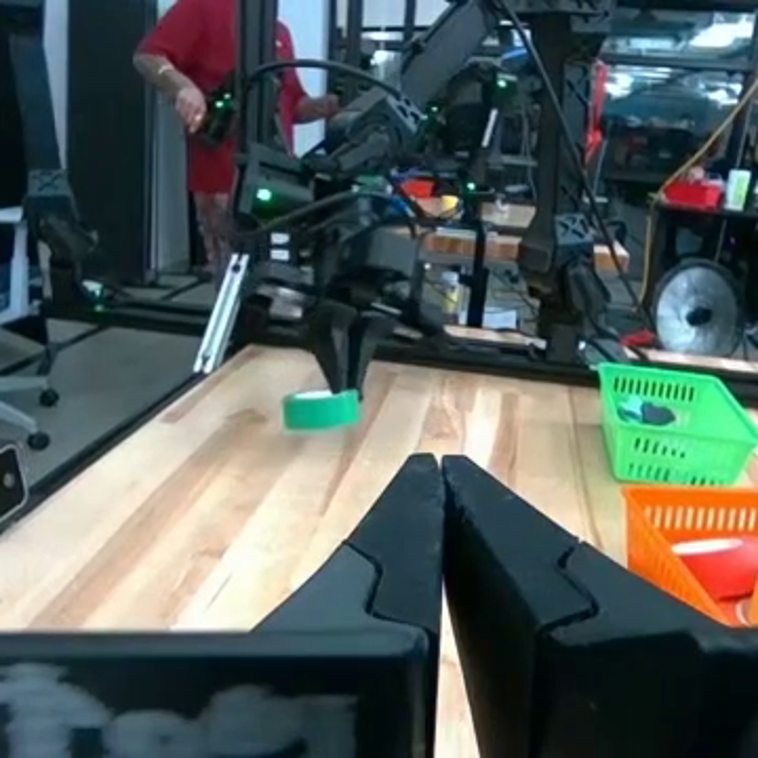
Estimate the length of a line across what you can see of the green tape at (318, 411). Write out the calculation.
Real size ≈ 6.3 cm
Edges: (283, 413), (358, 409)
Size in pixels = √((358 - 283)² + (413 - 409)²) = 75 px
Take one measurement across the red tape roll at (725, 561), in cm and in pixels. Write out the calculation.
Real size ≈ 3.2 cm
Edges: (717, 540), (723, 599)
Size in pixels = √((723 - 717)² + (599 - 540)²) = 59 px
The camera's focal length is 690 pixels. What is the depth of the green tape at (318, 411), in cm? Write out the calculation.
Depth = focal length × real size / size in pixels = 690 × 6.3 / 75 = 58.0 cm
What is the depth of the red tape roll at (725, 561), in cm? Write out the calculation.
Depth = focal length × real size / size in pixels = 690 × 3.2 / 59 = 37.4 cm
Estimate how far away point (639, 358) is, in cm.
77.7
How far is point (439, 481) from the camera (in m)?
0.096
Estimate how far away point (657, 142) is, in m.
3.701
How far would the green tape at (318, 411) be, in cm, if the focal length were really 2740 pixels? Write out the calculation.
Depth = focal length × real size / size in pixels = 2740 × 6.3 / 75 = 230.2 cm
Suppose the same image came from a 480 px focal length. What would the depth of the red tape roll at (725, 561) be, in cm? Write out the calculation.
Depth = focal length × real size / size in pixels = 480 × 3.2 / 59 = 26.0 cm
